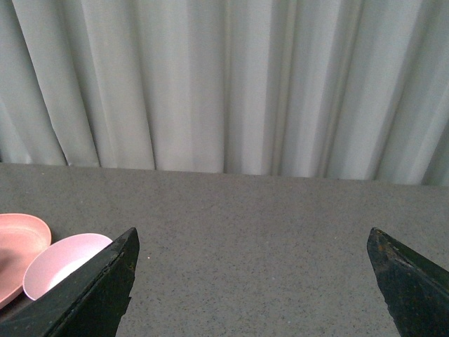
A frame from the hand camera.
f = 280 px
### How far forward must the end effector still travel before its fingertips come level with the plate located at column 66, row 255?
23 centimeters forward.

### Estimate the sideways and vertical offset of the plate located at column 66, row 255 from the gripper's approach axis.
Go 25 centimeters left and 26 centimeters down.

